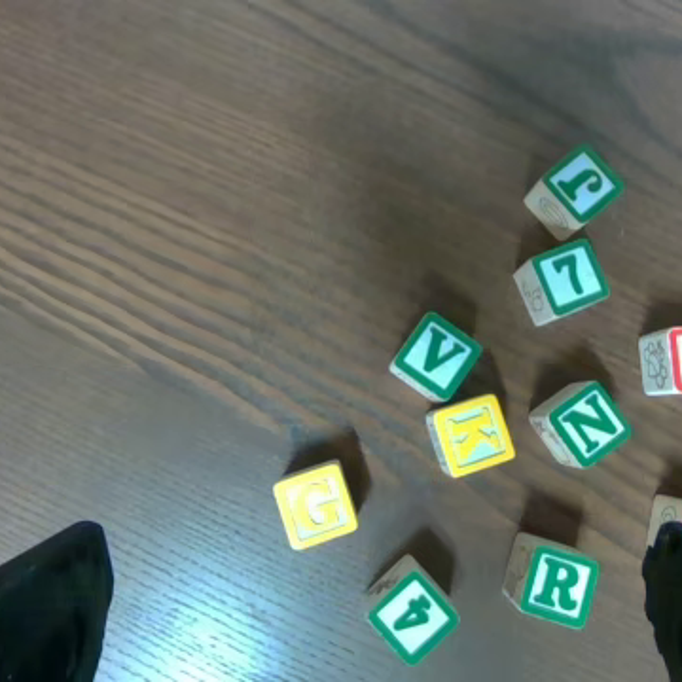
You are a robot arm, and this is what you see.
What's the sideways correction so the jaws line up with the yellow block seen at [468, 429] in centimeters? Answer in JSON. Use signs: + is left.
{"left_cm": -4.2}
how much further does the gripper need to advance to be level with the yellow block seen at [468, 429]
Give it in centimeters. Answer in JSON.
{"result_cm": 15.7}
